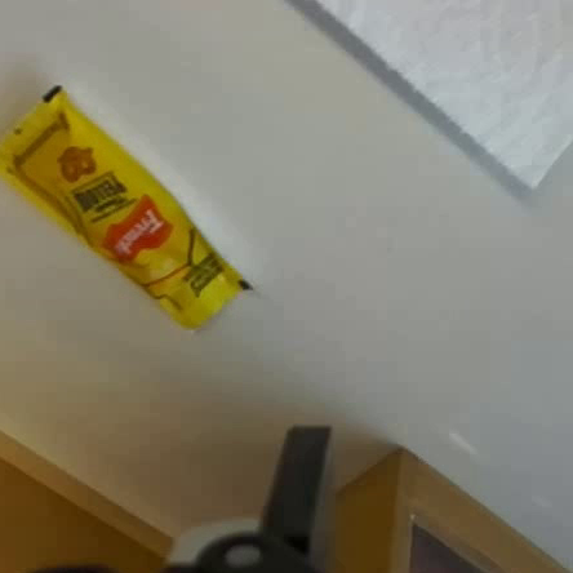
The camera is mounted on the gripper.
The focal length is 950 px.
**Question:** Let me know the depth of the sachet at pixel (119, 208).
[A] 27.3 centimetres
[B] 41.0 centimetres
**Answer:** A

